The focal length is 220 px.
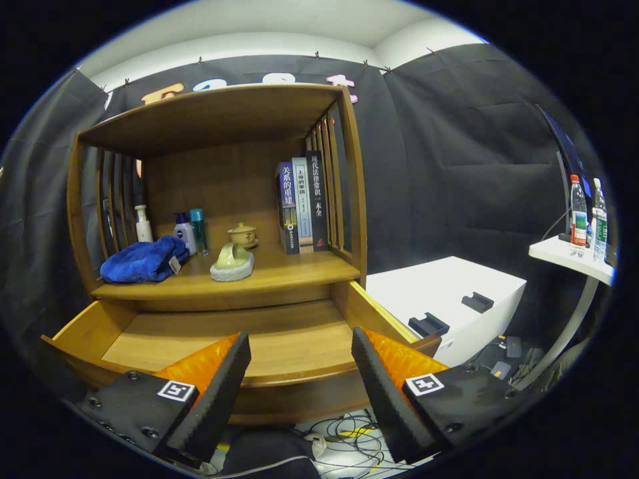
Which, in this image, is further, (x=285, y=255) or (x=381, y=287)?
(x=381, y=287)

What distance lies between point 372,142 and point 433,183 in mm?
430

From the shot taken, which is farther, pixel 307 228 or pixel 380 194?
pixel 380 194

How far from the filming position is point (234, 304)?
44.9cm

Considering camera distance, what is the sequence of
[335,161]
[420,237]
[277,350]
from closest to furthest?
[277,350] < [335,161] < [420,237]

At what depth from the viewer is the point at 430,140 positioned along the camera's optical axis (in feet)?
3.387

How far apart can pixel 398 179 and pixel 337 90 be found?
0.930 m

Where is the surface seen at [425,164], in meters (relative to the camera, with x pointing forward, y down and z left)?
(1.095, -0.502, -0.626)

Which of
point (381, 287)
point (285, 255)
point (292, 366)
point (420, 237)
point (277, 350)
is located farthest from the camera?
point (420, 237)

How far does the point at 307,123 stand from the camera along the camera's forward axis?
1.623 feet

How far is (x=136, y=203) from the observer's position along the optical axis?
46.6cm

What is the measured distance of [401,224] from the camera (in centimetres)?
118.5

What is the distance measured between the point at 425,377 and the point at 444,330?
0.322 m

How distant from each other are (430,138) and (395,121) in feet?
0.820

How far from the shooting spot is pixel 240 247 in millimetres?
420

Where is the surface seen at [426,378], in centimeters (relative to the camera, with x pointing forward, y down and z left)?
(6.5, 6.6, -4.8)

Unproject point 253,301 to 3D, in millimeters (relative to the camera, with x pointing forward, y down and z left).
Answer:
(459, 160, 147)

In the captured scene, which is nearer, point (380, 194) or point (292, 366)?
point (292, 366)

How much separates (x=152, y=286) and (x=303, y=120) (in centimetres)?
55.0

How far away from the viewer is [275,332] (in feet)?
1.221

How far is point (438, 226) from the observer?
3.654 feet

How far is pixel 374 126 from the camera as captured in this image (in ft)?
3.537

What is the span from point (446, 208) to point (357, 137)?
38.37 inches
